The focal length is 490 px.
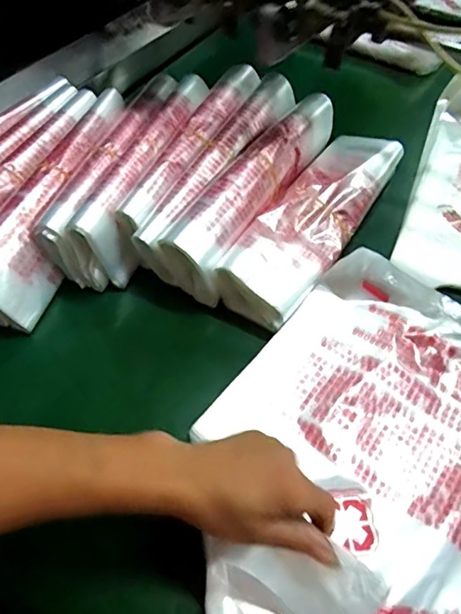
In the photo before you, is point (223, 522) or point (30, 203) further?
point (30, 203)

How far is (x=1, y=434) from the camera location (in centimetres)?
31.1

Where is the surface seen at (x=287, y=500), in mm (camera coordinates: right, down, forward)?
(36, 123, 317)

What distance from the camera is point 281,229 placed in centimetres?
53.6

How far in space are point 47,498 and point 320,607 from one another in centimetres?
19.8

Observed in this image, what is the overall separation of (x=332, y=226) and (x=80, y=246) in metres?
0.272

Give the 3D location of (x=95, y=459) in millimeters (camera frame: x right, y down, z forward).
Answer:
(-82, 93, 303)

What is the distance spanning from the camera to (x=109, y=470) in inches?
11.77

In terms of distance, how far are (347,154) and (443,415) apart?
13.08 inches

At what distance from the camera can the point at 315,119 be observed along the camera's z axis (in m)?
0.592

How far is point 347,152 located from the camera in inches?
23.88

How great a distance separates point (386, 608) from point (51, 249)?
41.7 centimetres

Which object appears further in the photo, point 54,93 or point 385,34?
point 54,93

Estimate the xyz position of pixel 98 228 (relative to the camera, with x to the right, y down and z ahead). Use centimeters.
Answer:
(-12.9, -7.7, 48.3)

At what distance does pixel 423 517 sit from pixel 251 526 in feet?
0.522

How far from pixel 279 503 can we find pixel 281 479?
0.047 feet

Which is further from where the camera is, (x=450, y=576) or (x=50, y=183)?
(x=50, y=183)

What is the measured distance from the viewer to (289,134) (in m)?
0.560

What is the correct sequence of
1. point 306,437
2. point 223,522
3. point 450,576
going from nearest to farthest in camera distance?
point 223,522, point 450,576, point 306,437

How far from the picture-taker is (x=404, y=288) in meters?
0.489

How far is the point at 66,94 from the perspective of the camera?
590 millimetres

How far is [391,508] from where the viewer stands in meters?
0.395

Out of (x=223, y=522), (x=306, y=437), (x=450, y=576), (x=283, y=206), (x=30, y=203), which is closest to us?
(x=223, y=522)
